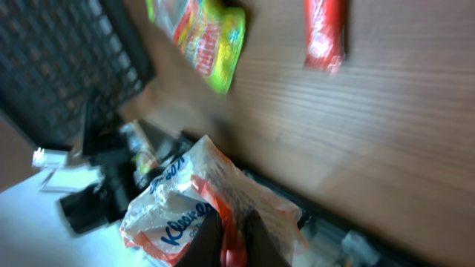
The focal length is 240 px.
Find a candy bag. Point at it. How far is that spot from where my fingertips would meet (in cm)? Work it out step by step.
Where the fingertips would meet: pixel (234, 221), depth ≈ 9.5 cm
Candy bag: pixel (323, 15), depth ≈ 17.6 cm
Forward = object depth − fingertip depth = 17.6 − 9.5 = 8.1 cm
Right of the fingertips ≈ 6.5 cm
Down from the fingertips ≈ -12.1 cm
Straight-line distance = √(forward² + right² + down²) = √(8.1² + 6.5² + (-12.1)²) = 15.9 cm
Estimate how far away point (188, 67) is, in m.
0.400
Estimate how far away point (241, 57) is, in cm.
28.7
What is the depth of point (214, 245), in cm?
6.6
